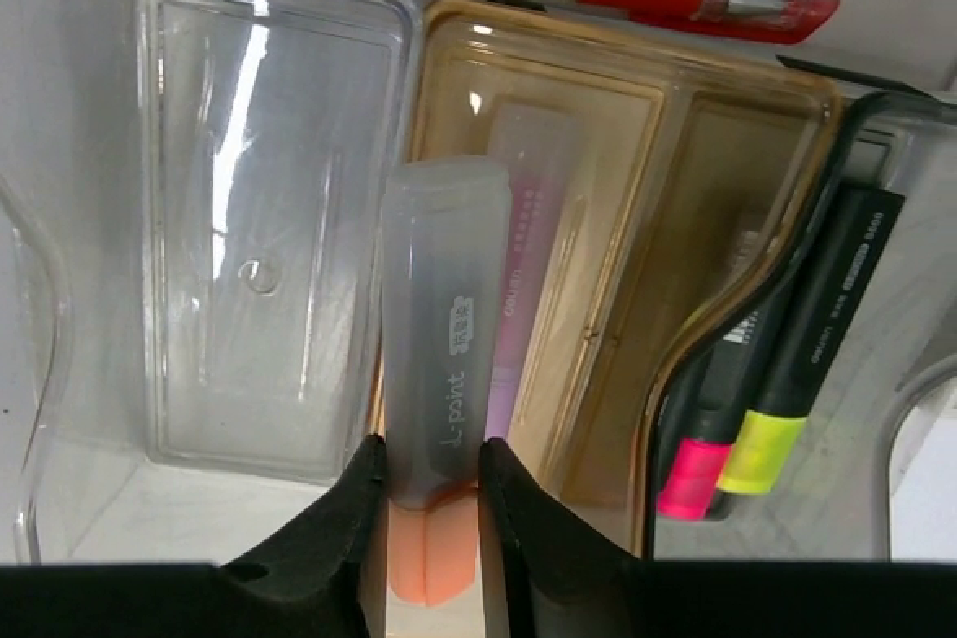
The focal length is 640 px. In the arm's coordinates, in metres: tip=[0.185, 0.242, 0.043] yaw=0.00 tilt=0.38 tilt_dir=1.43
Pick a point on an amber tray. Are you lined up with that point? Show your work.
Amber tray: at (738, 173)
Going straight down, the gripper lands at: (435, 450)
Error right in the picture ≈ 0.091 m
Error up in the picture ≈ 0.051 m
Picture right, in the arm's axes = (cos(yaw), sin(yaw)) = (cos(0.00), sin(0.00)) = (1.000, 0.000)
Picture up, in the arm's axes = (-sin(yaw), cos(yaw)) = (0.000, 1.000)
Move = error right × picture right + error up × picture up = 0.091 × (1.000, 0.000) + 0.051 × (0.000, 1.000) = (0.091, 0.051) m
New position = tip + move = (0.185, 0.242) + (0.091, 0.051) = (0.276, 0.293) m
Length of the move = √(0.091² + 0.051²) = 0.104 m
Lined up (within 0.02 m)? 0.104 ≥ 0.02, so no
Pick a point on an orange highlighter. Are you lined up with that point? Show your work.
Orange highlighter: at (445, 334)
Going straight down, the gripper lands at: (435, 450)
Error right in the picture ≈ 0.002 m
Error up in the picture ≈ 0.039 m
Picture right, in the arm's axes = (cos(yaw), sin(yaw)) = (cos(0.00), sin(0.00)) = (1.000, 0.000)
Picture up, in the arm's axes = (-sin(yaw), cos(yaw)) = (0.000, 1.000)
Move = error right × picture right + error up × picture up = 0.002 × (1.000, 0.000) + 0.039 × (0.000, 1.000) = (0.002, 0.039) m
New position = tip + move = (0.185, 0.242) + (0.002, 0.039) = (0.187, 0.281) m
Length of the move = √(0.002² + 0.039²) = 0.039 m
Lined up (within 0.02 m)? 0.039 ≥ 0.02, so no
